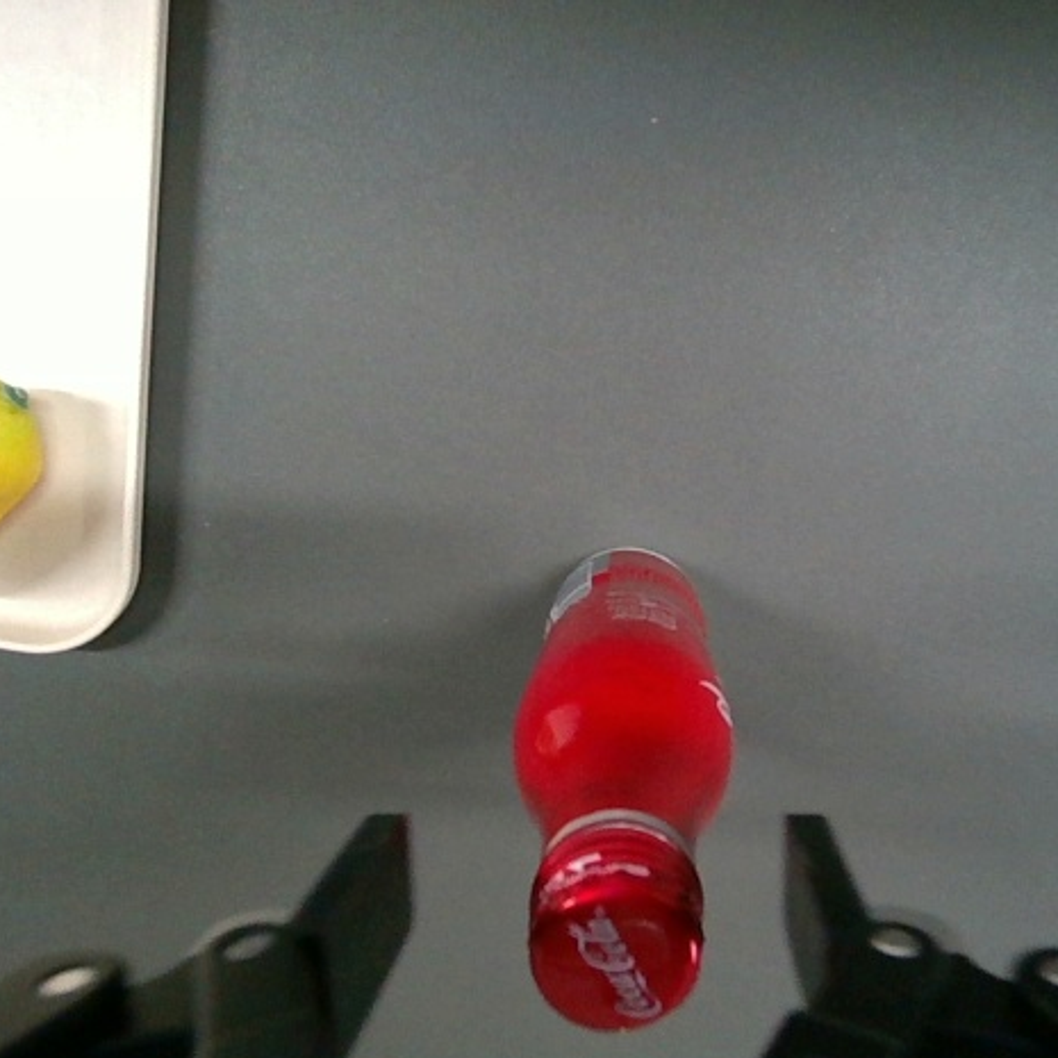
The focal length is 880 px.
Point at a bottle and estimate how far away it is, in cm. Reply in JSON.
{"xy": [622, 729], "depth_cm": 17.5}
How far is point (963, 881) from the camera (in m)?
0.334
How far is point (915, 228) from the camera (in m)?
0.286
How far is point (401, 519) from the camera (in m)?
0.300
